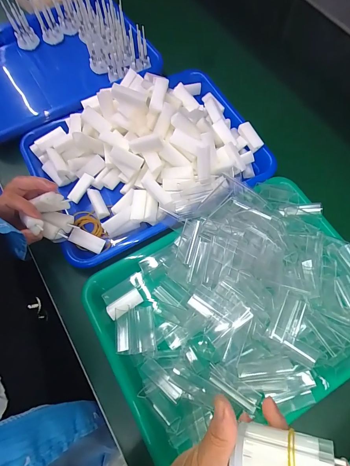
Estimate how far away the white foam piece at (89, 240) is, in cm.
36.1
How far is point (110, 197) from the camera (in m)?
0.35
